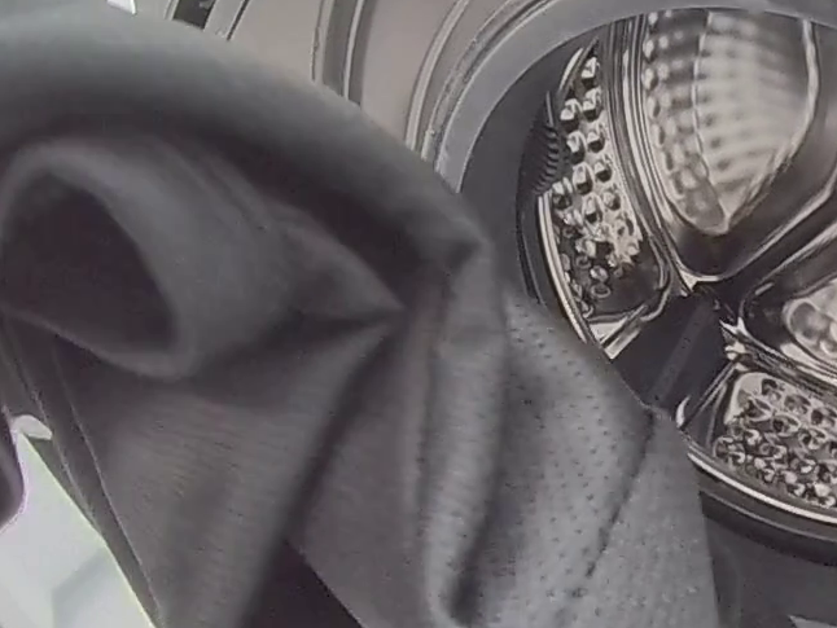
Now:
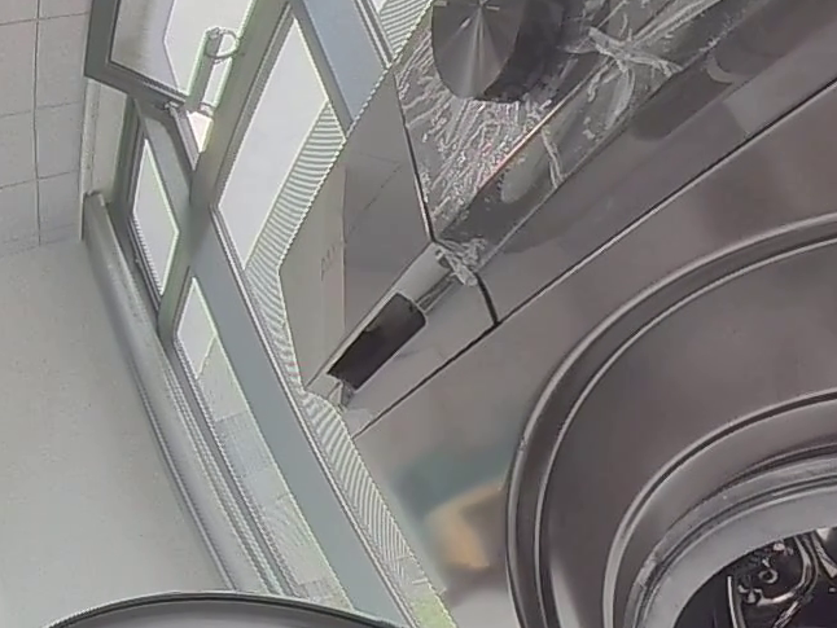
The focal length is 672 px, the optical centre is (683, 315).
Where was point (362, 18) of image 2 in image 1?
out of view
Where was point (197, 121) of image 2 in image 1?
out of view
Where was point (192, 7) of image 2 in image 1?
out of view
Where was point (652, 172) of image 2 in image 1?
out of view
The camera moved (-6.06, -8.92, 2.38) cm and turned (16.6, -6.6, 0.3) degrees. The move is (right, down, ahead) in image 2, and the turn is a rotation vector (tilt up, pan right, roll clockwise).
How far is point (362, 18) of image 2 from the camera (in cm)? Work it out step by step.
Same point in image 1: out of view, so can't triangulate
Estimated depth: about 147.1 cm
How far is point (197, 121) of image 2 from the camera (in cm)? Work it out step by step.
Same point in image 1: out of view, so can't triangulate
Estimated depth: about 220.9 cm
